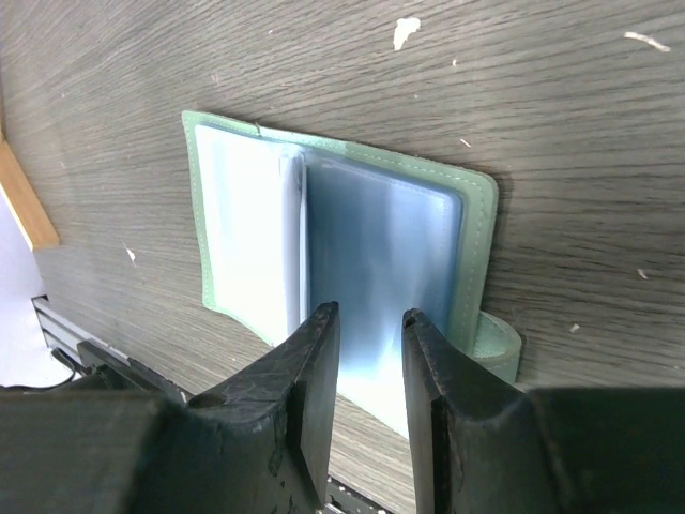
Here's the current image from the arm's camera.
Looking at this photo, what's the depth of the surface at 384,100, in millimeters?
145
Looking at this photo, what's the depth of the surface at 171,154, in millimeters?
257
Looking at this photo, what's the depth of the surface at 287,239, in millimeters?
196
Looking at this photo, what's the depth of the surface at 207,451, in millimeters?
46
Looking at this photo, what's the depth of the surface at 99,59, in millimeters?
289
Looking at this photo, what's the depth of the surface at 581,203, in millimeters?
110
